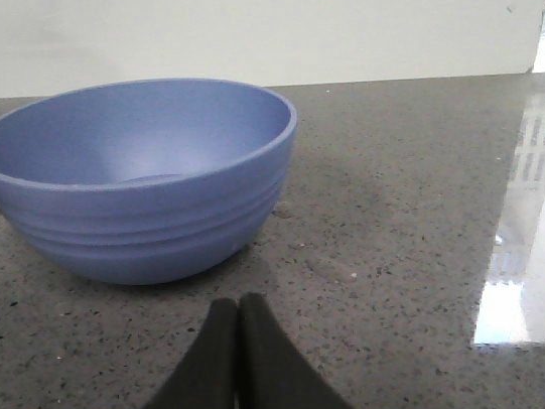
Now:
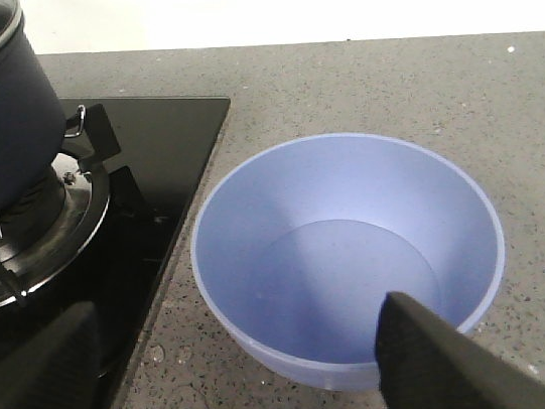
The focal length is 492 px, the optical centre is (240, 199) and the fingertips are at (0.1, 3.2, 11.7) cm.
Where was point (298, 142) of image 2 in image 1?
[113, 85]
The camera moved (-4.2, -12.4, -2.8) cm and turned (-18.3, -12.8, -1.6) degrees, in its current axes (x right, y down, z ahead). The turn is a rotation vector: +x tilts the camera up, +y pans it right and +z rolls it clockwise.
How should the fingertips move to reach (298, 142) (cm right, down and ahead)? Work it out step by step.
Same point in image 1: (113, 85)
Lens distortion: small
Corrected for the turn = (113, 85) rotated by (18.3, 12.8, 1.6) degrees = (223, -96)
Disparity in y = -96 - 142 = -238 px
Pixels from centre = -96 - 199 = -295 px
Depth = (focal length * move down - pixels from centre * move ahead) / disparity = (492 * (-12.4) - (-295) * (-2.8)) / (-238) = (-6100.8 - 826) / (-238) = -6926.8 / (-238) = 29.1 cm
Right of the camera = (x - centre x) * depth / focal length = (298 - 240) * 29.1 / 492 = 3.4 cm
Down from the camera = (y - centre y) * depth / focal length = (142 - 199) * 29.1 / 492 = -3.4 cm
From the fingertips = (right, down, depth) - fingertips = (3.4, -3.4, 29.1) - (0.1, 3.2, 11.7) = (3.3, -6.6, 17.4) cm
Would the fingertips close on that exact spot? no
